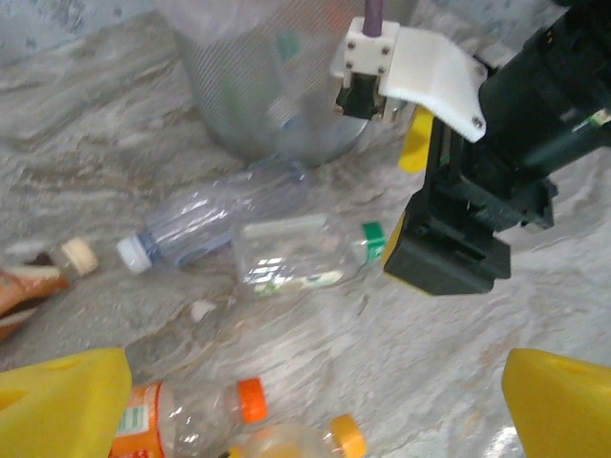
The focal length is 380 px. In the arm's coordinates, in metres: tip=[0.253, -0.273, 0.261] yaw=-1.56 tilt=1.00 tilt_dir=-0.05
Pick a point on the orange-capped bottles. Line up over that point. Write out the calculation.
Orange-capped bottles: at (185, 420)
Going straight down, the gripper lands at: (289, 429)
Error right in the image ≈ -0.071 m
Error up in the image ≈ 0.004 m
Image right, in the arm's axes = (cos(yaw), sin(yaw)) = (cos(-1.56), sin(-1.56)) = (0.011, -1.000)
Image up, in the arm's axes = (-sin(yaw), cos(yaw)) = (1.000, 0.011)
Move = error right × image right + error up × image up = -0.071 × (0.011, -1.000) + 0.004 × (1.000, 0.011) = (0.003, 0.071) m
Target = tip + move = (0.253, -0.273) + (0.003, 0.071) = (0.256, -0.202) m
Distance to move = √(0.003² + 0.071²) = 0.071 m
Lined up before the move (within 0.02 m)? 0.071 ≥ 0.02, so no
